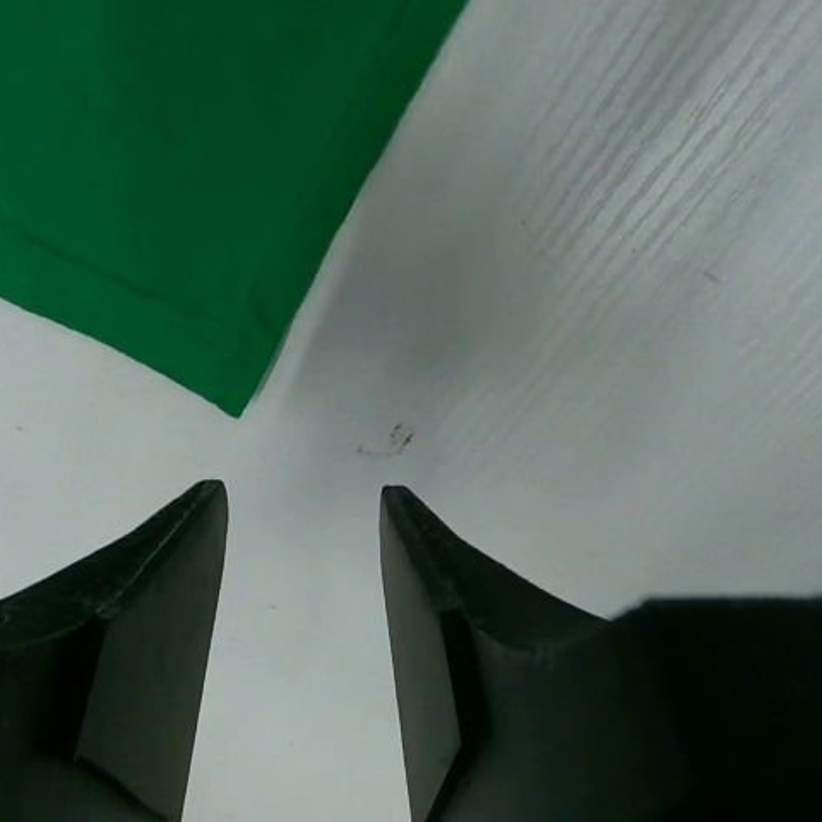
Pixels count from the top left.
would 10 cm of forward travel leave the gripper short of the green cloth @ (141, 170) No.
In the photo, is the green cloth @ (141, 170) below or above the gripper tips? The green cloth @ (141, 170) appears above the gripper tips in the photo.
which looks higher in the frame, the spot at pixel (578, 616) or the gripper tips The gripper tips are higher in the frame.
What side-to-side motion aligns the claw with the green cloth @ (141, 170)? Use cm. Probably 3.8 cm to the left.
